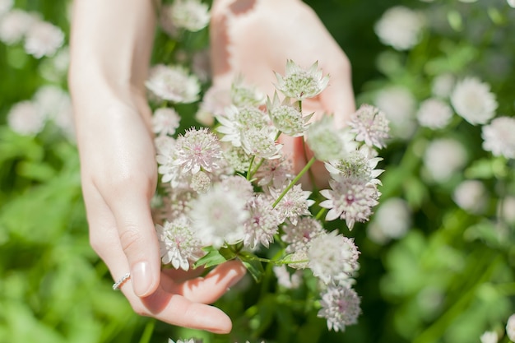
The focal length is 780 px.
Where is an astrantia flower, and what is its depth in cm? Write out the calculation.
Pixel: (219, 216)
Edges: (207, 192), (231, 243)
Apparent span = √((231 − 207)² + (243 − 192)²) = 56 px
Actual span ≈ 2.8 cm
Distance from the camera = focal length × actual span / apparent span = 780 × 2.8 / 56 = 39.0 cm
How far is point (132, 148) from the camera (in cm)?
47.0
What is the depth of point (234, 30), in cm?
60.0
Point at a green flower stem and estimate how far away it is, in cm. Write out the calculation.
Pixel: (294, 181)
Edges: (271, 206), (314, 158)
Apparent span = √((314 − 271)² + (206 − 158)²) = 64 px
Actual span ≈ 3.4 cm
Distance from the camera = focal length × actual span / apparent span = 780 × 3.4 / 64 = 41.4 cm
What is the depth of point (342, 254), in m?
0.40
